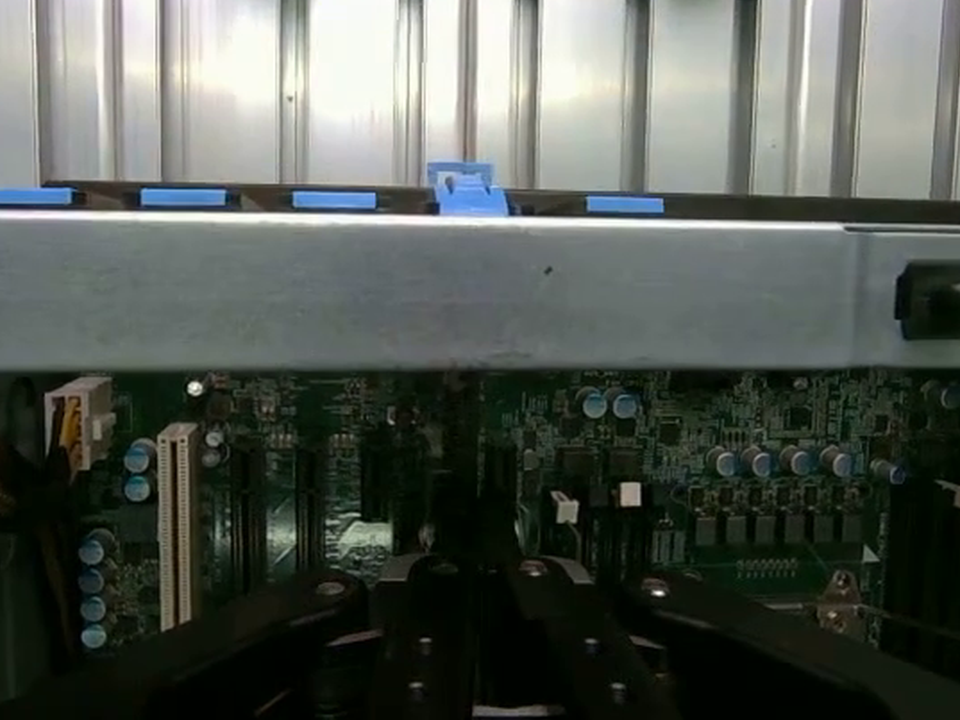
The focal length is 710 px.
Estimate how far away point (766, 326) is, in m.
0.079
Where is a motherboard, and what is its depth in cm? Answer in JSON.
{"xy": [224, 483], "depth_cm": 22.6}
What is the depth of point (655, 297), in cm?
7.8
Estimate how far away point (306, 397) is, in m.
0.227
